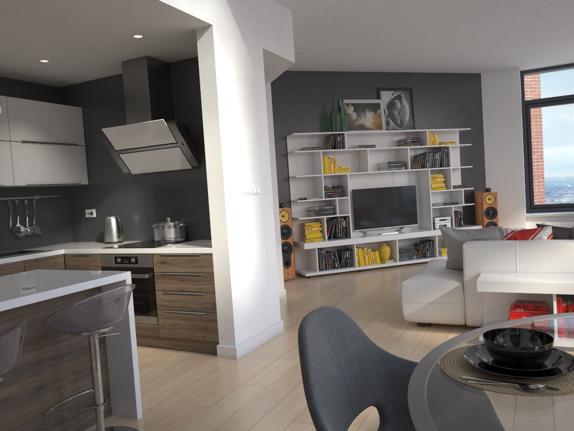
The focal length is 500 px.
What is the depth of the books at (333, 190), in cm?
736.0
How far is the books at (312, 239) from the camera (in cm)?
729.3
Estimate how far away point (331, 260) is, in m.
7.246
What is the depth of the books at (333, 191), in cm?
735.8
